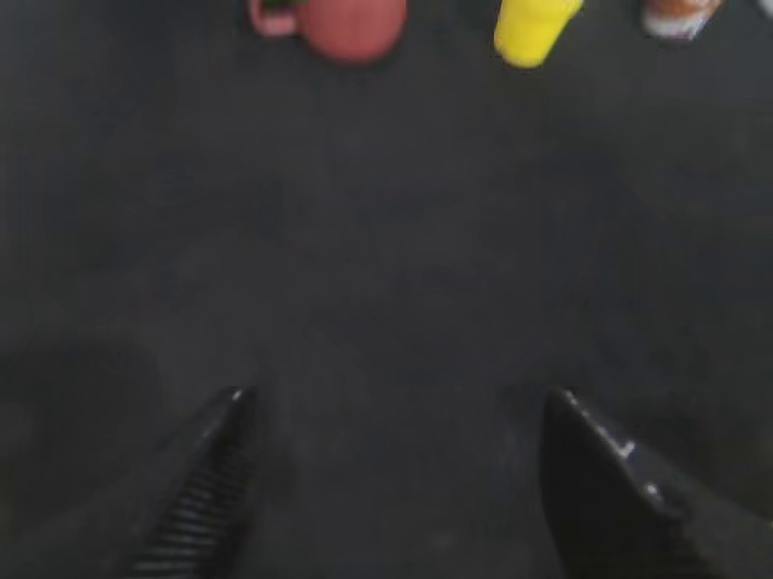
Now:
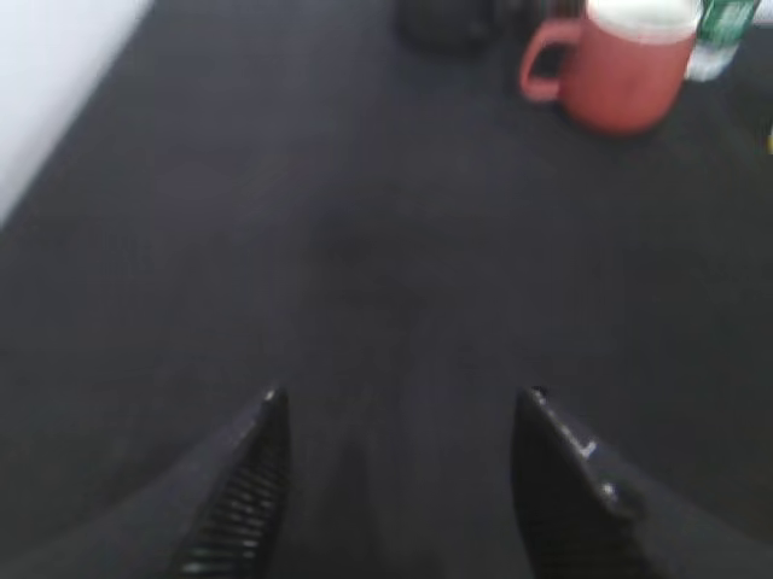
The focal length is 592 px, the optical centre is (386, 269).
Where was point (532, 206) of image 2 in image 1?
[292, 163]
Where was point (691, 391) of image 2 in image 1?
[447, 313]
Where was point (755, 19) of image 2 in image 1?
out of view
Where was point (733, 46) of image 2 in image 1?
out of view
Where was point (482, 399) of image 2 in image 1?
[280, 376]
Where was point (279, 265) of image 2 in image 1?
[45, 296]
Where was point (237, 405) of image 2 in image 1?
[45, 458]
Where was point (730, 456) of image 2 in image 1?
[480, 360]
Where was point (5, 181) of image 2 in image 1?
out of view
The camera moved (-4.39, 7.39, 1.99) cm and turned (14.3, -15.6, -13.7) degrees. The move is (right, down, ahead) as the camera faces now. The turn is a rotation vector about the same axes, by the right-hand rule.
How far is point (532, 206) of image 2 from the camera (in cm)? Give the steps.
Match in image 1: (292, 163)
Lens distortion: small
With the camera's turn undone = (292, 163) rotated by (-14.3, 15.6, 13.7) degrees = (463, 312)
Parallax in y = 312 - 206 = 106 px
Pixels from centre = 312 - 269 = 43 px
Depth = (focal length * move down - pixels from centre * move ahead) / parallax = (592 * 7.39 - 43 * 1.99) / 106 = (4374.88 - 85.57) / 106 = 4289.31 / 106 = 40.5 cm
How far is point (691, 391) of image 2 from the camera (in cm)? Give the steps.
Match in image 1: (447, 313)
Lens distortion: small
With the camera's turn undone = (447, 313) rotated by (-14.3, 15.6, 13.7) degrees = (593, 512)
Parallax in y = 512 - 391 = 121 px
Pixels from centre = 512 - 269 = 243 px
Depth = (focal length * move down - pixels from centre * move ahead) / parallax = (592 * 7.39 - 243 * 1.99) / 121 = (4374.88 - 483.57) / 121 = 3891.31 / 121 = 32.2 cm
